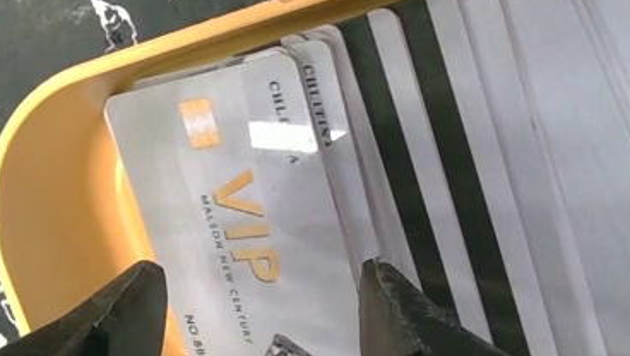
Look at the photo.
**Question:** Report the depth value at point <509, 202>.
1. 238mm
2. 149mm
**Answer:** 2. 149mm

**Question:** Taking point <382, 52> as the closer one, how much farther is point <72, 127>?
1. 25mm
2. 3mm
3. 13mm
4. 7mm
**Answer:** 1. 25mm

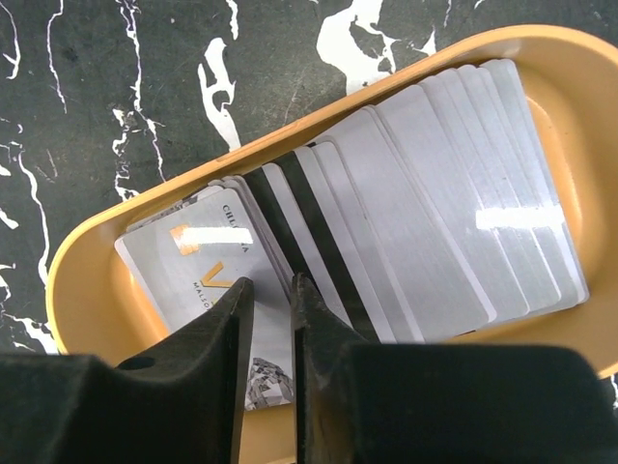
**Question:** Report the depth value at point <363, 155>.
1. 137mm
2. 246mm
**Answer:** 1. 137mm

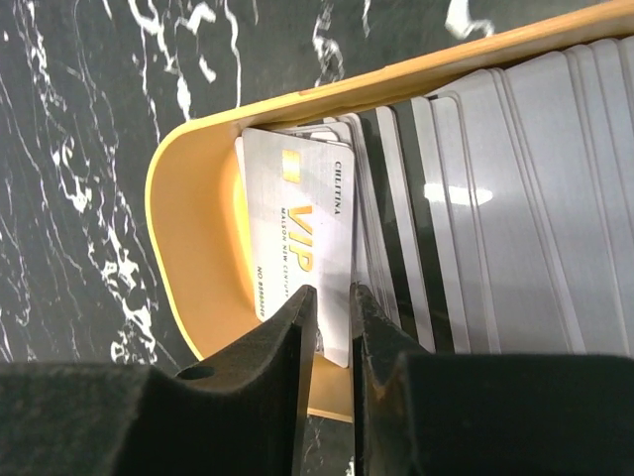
**Question:** Report the depth value at point <329, 358>.
1. 91mm
2. 164mm
**Answer:** 2. 164mm

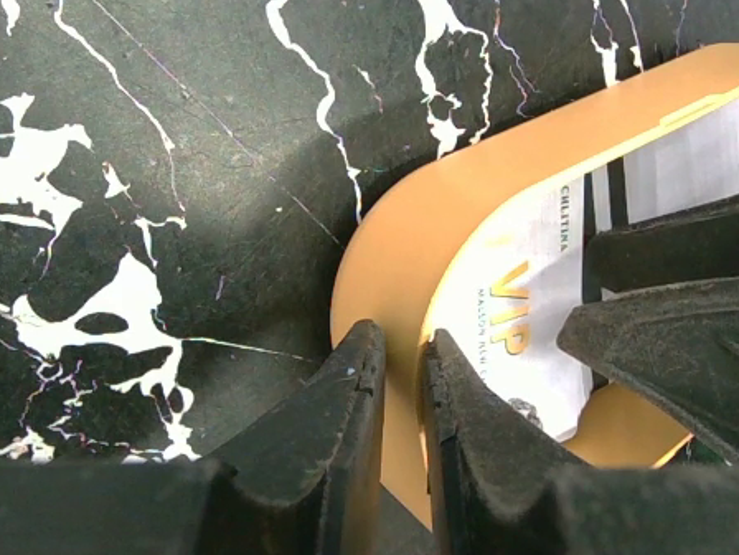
**Question:** Report the depth value at point <599, 410>.
1. 122mm
2. 219mm
**Answer:** 2. 219mm

